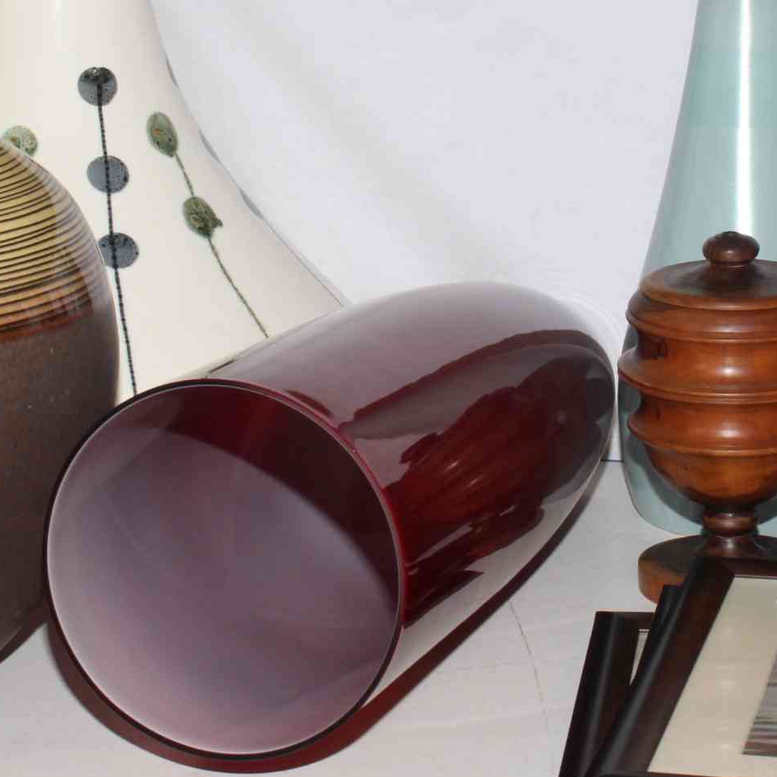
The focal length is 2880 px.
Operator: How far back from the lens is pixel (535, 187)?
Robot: The depth is 5.5 feet.
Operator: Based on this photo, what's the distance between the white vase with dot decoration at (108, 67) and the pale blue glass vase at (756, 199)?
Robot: Looks like 1.1 feet.
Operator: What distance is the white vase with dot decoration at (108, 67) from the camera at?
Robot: Roughly 4.9 feet.
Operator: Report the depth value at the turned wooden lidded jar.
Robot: That's 4.4 feet.
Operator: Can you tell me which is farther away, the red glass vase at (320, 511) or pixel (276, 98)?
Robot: I'd go with pixel (276, 98).
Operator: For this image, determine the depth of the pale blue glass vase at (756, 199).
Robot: Looks like 4.9 feet.
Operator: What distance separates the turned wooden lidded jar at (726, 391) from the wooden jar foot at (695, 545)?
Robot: approx 0.5 feet
